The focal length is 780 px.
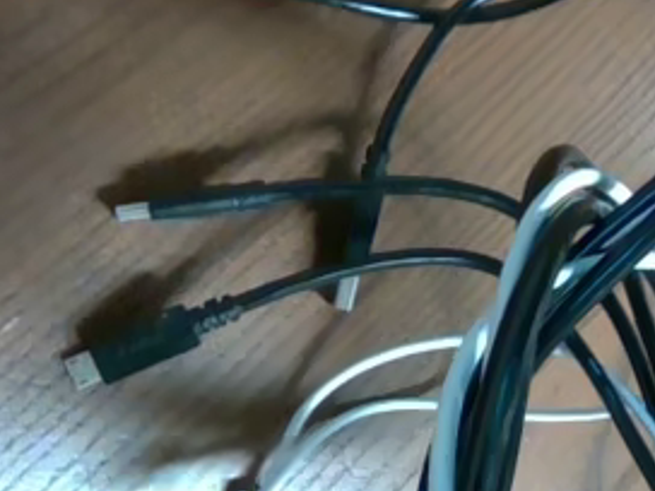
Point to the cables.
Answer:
[651, 220]

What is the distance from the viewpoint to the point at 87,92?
0.178 m

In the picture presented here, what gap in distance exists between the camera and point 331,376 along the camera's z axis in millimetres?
208

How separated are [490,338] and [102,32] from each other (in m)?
0.120

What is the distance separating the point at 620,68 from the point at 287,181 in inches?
5.49

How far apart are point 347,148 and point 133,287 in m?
0.065

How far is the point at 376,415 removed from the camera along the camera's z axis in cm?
21.6

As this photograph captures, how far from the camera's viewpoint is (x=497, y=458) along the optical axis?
9.0cm

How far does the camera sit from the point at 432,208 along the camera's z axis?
0.223 m

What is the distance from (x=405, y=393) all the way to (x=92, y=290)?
89mm

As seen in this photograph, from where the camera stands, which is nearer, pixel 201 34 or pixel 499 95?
pixel 201 34

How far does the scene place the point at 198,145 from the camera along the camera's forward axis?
190mm

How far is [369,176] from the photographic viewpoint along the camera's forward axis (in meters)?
0.202

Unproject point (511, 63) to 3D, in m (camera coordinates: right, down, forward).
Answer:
(0.057, -0.056, 0.238)

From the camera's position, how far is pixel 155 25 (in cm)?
18.5

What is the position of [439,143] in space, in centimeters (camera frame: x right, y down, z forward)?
(3.3, -2.9, 22.5)

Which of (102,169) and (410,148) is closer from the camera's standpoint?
(102,169)

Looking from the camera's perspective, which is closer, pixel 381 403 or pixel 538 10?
pixel 381 403
